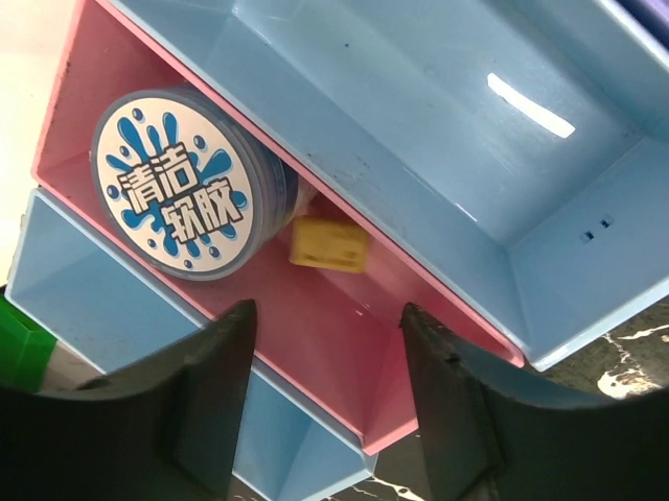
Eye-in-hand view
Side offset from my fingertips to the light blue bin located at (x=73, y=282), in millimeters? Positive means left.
+132
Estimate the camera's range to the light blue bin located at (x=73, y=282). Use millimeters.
205
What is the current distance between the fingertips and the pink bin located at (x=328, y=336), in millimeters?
40
